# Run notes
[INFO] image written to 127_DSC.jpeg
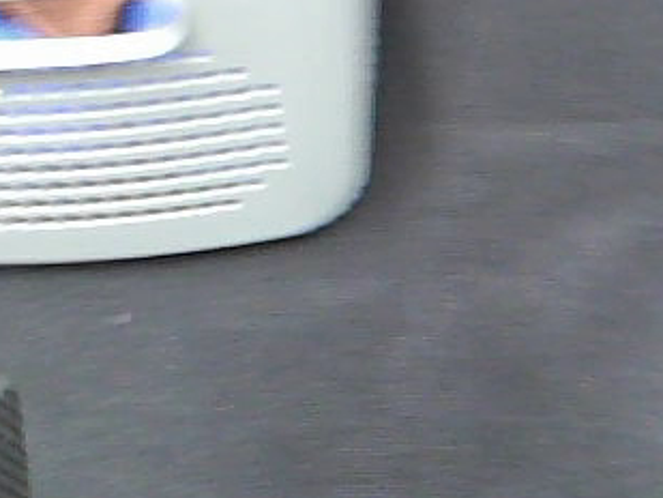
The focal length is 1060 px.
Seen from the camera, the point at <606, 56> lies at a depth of 51.0 cm.
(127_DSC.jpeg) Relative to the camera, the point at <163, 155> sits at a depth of 39.0 cm.
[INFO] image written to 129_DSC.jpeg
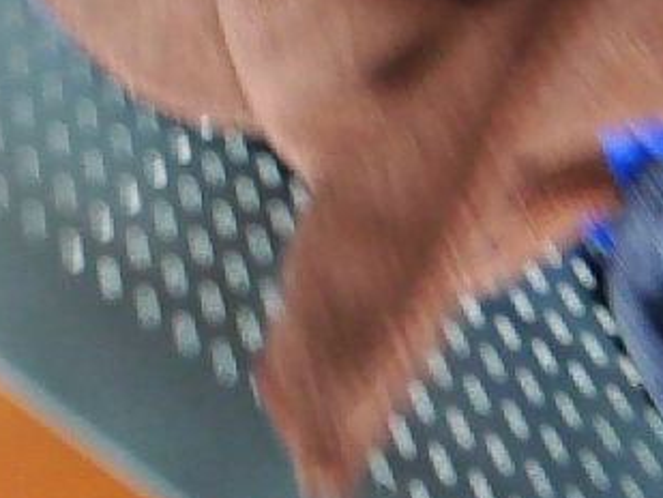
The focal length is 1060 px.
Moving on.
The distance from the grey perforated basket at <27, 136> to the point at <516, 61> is 13.2 cm.
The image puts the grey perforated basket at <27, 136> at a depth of 25.2 cm.
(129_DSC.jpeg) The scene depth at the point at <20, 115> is 25.5 cm.
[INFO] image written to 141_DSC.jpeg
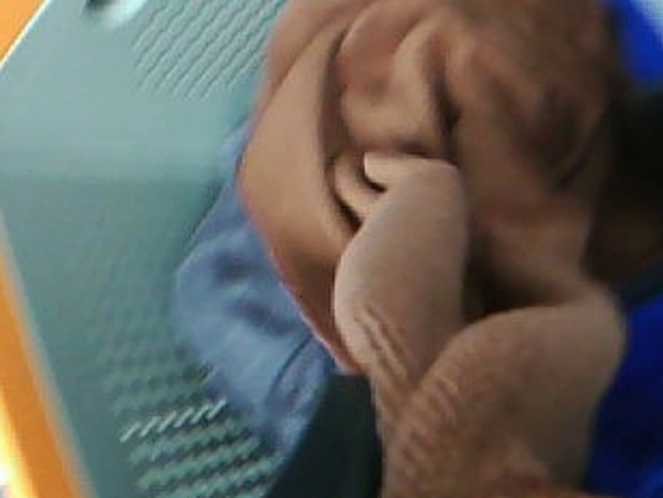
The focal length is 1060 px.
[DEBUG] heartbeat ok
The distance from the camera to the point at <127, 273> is 44.6 cm.
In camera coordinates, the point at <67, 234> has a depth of 43.3 cm.
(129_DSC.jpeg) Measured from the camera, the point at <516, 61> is 16.8 cm away.
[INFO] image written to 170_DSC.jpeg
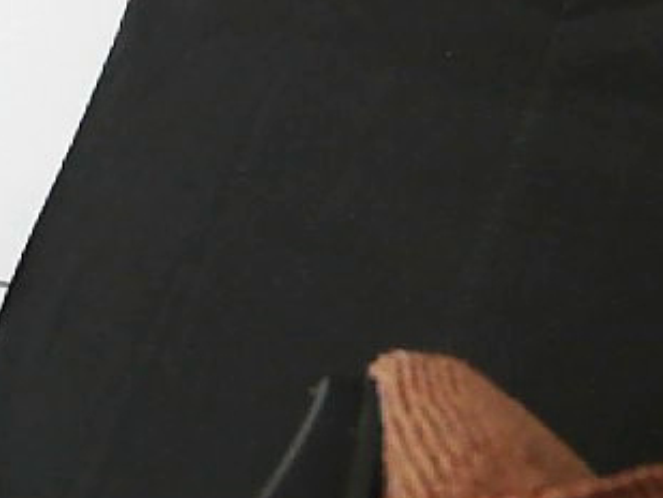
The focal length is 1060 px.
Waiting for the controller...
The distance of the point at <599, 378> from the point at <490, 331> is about 9.1 cm.
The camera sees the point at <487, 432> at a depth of 10.1 cm.
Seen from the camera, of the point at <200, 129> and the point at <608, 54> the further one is the point at <200, 129>.
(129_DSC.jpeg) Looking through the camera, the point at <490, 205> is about 16.6 cm away.
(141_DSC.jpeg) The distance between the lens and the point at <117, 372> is 41.5 cm.
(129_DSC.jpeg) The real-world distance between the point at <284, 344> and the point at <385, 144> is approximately 3.7 cm.
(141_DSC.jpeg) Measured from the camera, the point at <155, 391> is 42.4 cm away.
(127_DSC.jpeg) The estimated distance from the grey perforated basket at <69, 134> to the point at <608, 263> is 22.1 cm.
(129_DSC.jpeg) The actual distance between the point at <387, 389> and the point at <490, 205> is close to 3.4 cm.
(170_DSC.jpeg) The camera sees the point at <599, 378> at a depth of 65.1 cm.
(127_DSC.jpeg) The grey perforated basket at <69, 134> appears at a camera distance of 37.6 cm.
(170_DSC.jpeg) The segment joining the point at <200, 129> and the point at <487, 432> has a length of 91.4 cm.
